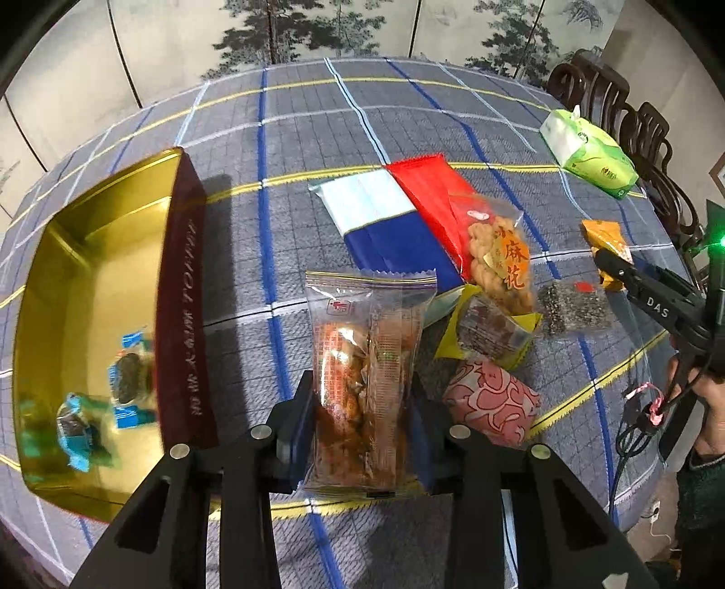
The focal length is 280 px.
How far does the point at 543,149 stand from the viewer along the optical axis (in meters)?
0.263

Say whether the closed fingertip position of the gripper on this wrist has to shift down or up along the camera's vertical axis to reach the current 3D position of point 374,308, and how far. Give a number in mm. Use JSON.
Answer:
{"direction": "up", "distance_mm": 34}

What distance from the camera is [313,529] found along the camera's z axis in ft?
0.356

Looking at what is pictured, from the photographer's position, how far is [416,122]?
0.246 metres

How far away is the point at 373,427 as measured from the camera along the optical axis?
0.317ft

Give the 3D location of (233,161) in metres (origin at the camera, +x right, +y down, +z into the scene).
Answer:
(-0.115, -0.132, 0.207)

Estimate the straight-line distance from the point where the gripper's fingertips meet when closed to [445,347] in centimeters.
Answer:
4.4

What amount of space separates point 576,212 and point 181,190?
0.349 m

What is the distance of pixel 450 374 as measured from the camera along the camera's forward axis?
147mm

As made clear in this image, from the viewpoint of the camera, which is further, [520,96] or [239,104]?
[520,96]

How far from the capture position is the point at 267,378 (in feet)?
0.459

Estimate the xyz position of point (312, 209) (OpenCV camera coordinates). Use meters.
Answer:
(-0.034, -0.069, 0.186)

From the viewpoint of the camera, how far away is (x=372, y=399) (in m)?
0.099

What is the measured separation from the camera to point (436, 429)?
0.077 m

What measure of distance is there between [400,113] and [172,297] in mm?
286

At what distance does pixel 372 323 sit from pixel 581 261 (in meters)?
0.216

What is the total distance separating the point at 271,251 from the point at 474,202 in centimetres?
13.6

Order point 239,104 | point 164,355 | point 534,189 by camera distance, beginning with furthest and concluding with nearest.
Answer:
point 239,104 → point 534,189 → point 164,355

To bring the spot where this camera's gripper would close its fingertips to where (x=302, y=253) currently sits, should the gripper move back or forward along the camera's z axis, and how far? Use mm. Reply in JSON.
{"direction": "forward", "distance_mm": 40}

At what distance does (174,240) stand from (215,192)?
0.089 meters

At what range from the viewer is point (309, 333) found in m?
0.150

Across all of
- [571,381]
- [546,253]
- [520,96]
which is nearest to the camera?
[571,381]

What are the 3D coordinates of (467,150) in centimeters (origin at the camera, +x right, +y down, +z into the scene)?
(10.5, -15.6, 23.2)

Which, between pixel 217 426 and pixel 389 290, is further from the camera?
pixel 217 426

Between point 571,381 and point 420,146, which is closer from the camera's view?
point 571,381

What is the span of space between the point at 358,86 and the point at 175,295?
1.111 feet

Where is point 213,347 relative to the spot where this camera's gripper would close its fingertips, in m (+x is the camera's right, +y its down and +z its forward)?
(-0.085, -0.012, 0.013)
